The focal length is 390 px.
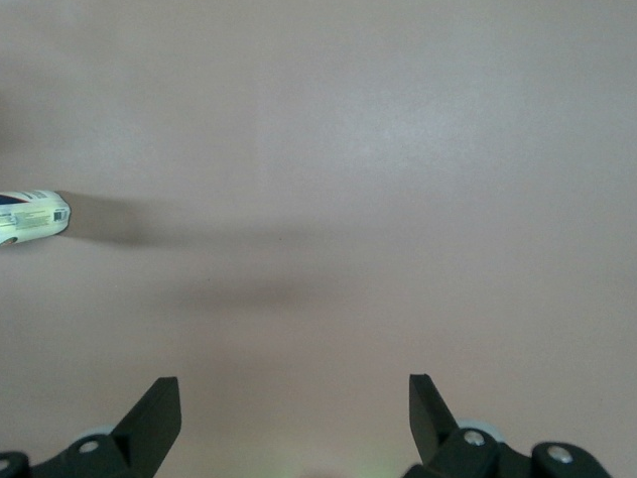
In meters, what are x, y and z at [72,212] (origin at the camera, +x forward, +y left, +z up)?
(0.641, 0.406, 0.044)

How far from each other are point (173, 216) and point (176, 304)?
149 millimetres

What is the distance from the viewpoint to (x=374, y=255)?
0.627 m

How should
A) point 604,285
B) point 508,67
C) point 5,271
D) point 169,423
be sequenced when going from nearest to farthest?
point 169,423, point 508,67, point 604,285, point 5,271

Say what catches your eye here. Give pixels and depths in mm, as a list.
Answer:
- can (31, 217): 556 mm

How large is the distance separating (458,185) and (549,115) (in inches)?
6.54

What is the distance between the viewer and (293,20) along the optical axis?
0.571 m

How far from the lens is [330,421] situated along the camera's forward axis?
2.243ft

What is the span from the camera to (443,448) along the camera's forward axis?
108 mm

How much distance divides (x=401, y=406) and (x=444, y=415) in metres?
0.614

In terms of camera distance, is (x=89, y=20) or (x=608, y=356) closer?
(x=89, y=20)

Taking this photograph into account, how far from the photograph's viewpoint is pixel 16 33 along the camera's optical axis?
593 millimetres

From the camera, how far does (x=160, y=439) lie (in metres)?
0.138

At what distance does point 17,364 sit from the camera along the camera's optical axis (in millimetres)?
695

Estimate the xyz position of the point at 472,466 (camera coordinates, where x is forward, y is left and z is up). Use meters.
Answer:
(0.094, -0.038, -0.056)

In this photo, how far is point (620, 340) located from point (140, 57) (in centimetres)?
88.5

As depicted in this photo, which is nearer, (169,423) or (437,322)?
(169,423)

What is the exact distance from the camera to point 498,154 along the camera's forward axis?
59.0 cm
